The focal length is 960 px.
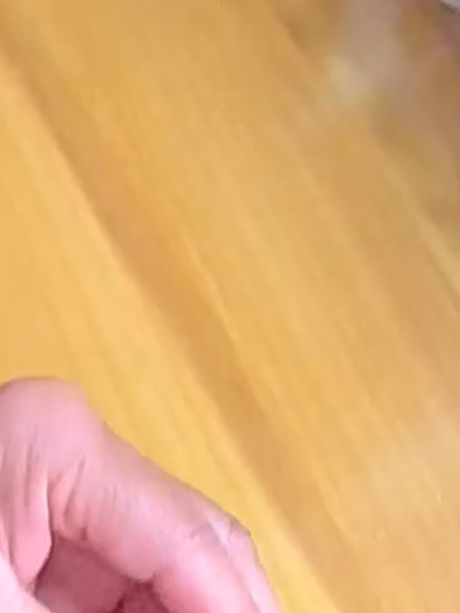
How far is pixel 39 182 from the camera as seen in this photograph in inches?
11.89

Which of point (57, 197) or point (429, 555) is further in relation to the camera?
point (57, 197)

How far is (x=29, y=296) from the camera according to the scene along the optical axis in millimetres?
289

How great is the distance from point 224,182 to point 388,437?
9.6cm

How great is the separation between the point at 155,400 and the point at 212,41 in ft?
0.411

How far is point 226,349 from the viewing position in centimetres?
28.0

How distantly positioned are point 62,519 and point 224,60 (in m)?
0.176

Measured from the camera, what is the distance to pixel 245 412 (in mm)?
274

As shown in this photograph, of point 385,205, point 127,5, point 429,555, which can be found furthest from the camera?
point 127,5

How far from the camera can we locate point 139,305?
28.6 centimetres

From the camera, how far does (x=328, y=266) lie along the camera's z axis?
0.289 m

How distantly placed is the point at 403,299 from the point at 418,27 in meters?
0.101

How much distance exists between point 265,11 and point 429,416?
15.2cm

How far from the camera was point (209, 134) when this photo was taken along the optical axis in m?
0.311

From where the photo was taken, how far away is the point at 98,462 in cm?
20.4

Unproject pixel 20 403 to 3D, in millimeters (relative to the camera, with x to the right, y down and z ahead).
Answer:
(-45, 21, 207)

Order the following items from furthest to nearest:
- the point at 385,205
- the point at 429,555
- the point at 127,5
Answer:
the point at 127,5, the point at 385,205, the point at 429,555

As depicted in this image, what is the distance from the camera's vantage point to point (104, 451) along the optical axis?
0.205 meters

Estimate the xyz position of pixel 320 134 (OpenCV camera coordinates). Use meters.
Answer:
(0.030, -0.055, 0.313)

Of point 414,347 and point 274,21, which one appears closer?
point 414,347

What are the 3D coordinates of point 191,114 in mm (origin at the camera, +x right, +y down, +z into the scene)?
(-12, -61, 313)

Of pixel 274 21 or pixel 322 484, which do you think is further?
pixel 274 21

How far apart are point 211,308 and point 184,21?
104mm
